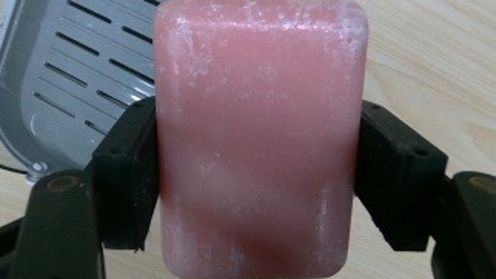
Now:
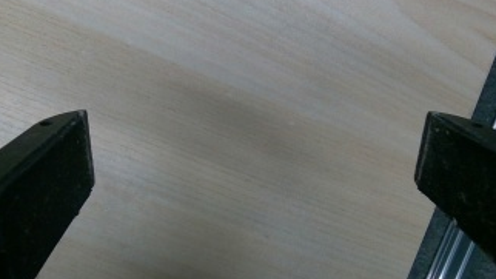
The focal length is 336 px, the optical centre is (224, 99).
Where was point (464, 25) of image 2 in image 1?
out of view
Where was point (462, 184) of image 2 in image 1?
on the gripper
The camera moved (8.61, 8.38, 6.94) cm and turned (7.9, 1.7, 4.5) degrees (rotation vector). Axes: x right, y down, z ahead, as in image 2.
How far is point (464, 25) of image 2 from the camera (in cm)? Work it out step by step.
Match in image 1: out of view, so can't triangulate
Depth: about 14.7 cm
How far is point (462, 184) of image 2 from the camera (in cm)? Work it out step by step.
Match in image 1: it moves with the camera, so can't triangulate
Depth: about 7.5 cm
